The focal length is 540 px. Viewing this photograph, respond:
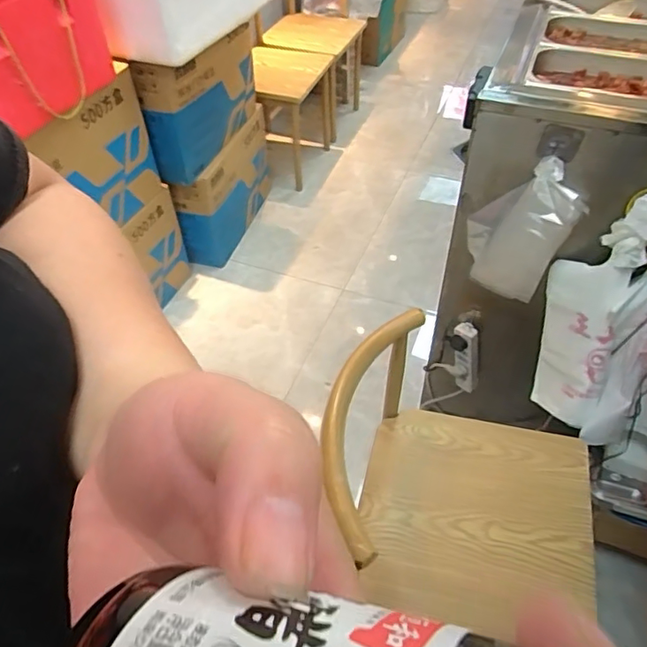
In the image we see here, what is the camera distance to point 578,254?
974 millimetres

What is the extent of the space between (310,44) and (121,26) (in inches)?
44.86

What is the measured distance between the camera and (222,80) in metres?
1.607

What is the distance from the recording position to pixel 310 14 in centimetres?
243.4

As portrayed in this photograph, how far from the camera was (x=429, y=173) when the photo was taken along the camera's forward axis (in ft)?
7.589

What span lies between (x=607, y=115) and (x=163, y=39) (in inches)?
39.44

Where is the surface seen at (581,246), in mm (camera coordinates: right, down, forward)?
(461, -138, 965)

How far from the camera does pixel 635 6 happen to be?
3.756ft

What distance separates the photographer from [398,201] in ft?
7.350

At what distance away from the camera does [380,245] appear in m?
2.092

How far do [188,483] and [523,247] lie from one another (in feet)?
3.055

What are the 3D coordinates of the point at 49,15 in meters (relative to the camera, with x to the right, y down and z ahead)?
(-0.554, -0.624, 1.093)

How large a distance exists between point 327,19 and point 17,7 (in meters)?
1.694

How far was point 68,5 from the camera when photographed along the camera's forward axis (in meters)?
1.114

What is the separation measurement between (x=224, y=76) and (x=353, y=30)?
96.8cm

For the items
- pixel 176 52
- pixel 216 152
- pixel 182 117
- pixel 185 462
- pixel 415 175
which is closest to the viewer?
pixel 185 462

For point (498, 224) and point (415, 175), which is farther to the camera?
point (415, 175)

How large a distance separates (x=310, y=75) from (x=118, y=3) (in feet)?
3.036

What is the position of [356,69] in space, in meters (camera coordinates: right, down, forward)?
(0.161, -1.232, 2.614)

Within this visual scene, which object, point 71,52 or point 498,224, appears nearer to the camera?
point 498,224

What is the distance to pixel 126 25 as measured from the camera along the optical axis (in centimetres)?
126.4

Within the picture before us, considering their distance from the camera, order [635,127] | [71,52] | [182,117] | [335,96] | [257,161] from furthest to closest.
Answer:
[335,96] → [257,161] → [182,117] → [71,52] → [635,127]

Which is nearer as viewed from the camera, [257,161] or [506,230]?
[506,230]
